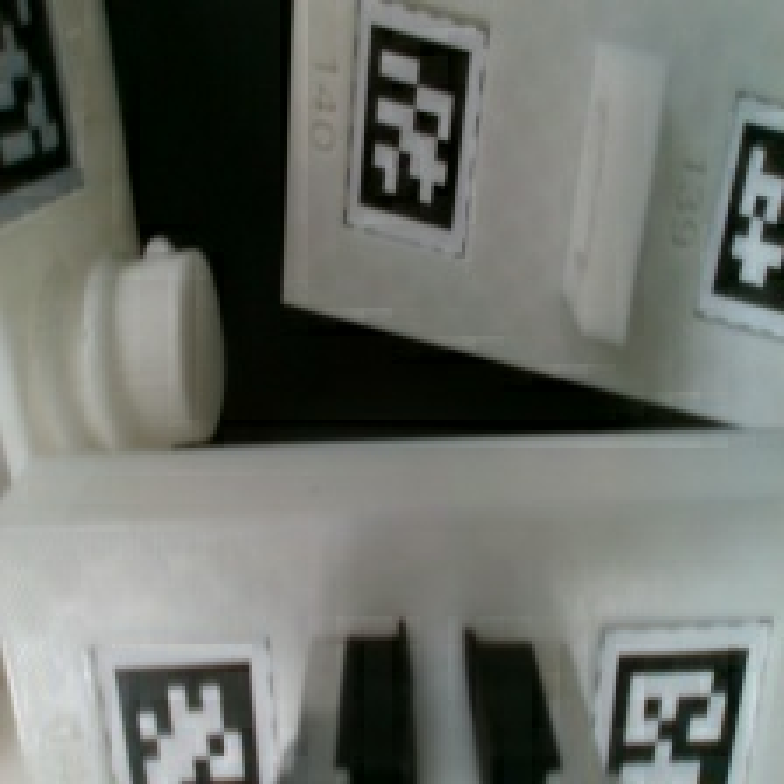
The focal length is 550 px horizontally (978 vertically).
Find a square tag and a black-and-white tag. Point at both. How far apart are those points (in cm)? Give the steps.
Square tag: pixel (418, 75), depth ≈ 11.0 cm
Black-and-white tag: pixel (743, 264), depth ≈ 11.4 cm
Offset in the image plane ≈ 7.0 cm
Depth offset = 11.4 - 11.0 = 0.4 cm
Straight-line distance = √(offset in the image plane² + depth offset²) = √(7.0² + 0.4²) = 7.0 cm
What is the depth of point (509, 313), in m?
0.117
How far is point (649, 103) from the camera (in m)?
0.093
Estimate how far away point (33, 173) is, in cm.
9.9
